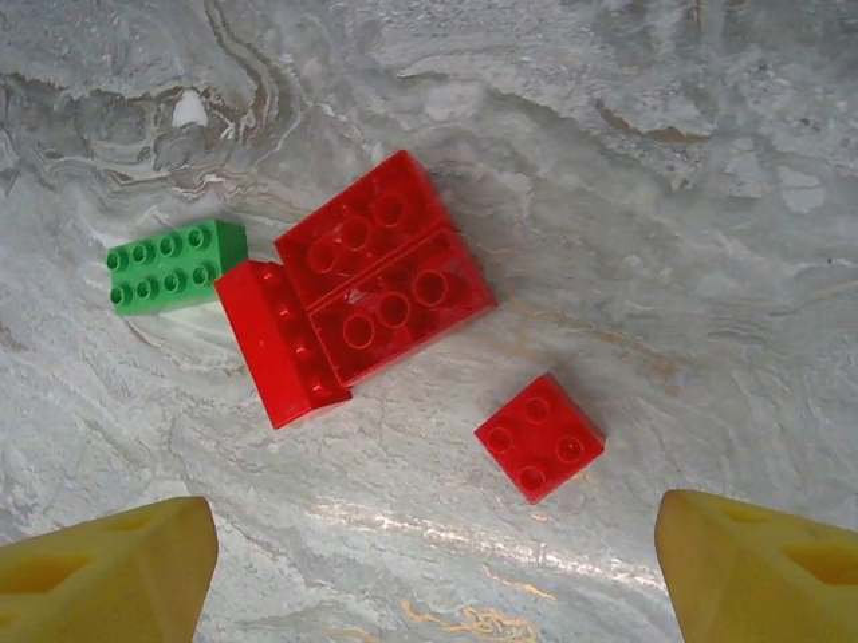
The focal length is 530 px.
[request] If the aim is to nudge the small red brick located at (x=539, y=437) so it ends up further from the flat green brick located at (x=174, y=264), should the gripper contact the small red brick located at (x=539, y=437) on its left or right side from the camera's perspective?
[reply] Left
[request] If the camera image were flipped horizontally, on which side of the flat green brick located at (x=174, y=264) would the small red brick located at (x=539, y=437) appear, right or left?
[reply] Left
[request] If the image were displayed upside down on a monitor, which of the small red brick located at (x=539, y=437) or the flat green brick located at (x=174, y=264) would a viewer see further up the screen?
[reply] The small red brick
